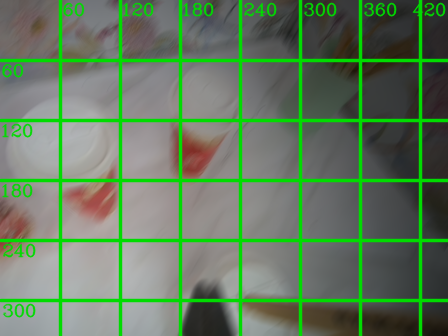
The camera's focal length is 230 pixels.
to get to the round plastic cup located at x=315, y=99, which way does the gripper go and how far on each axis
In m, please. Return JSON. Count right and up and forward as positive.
{"right_m": 0.205, "up_m": 0.001, "forward_m": 0.379}
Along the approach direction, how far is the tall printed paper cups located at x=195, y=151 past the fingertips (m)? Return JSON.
{"answer_m": 0.211}
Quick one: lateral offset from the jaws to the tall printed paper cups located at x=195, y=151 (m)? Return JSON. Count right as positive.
{"right_m": -0.015}
